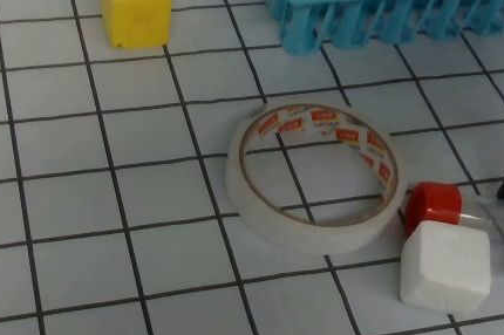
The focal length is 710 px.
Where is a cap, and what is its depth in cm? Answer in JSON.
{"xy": [435, 200], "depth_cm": 37.3}
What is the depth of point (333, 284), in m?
0.369
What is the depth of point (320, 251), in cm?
37.4
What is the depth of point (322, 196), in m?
0.401
